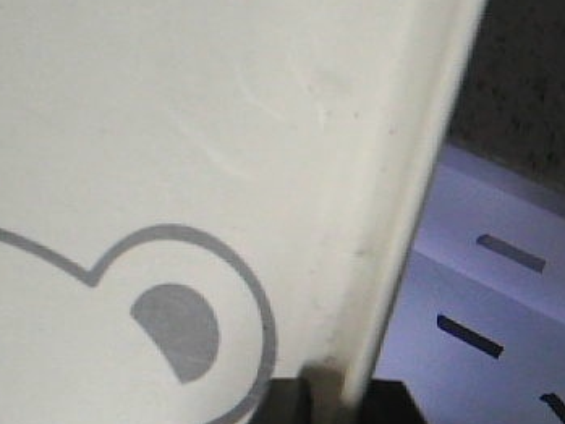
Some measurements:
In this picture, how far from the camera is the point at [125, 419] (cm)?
14.4
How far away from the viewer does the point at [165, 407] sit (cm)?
14.2
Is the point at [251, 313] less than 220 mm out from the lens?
Yep
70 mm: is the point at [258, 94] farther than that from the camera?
Yep
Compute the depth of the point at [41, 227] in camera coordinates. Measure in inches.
6.2
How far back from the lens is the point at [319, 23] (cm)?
13.4
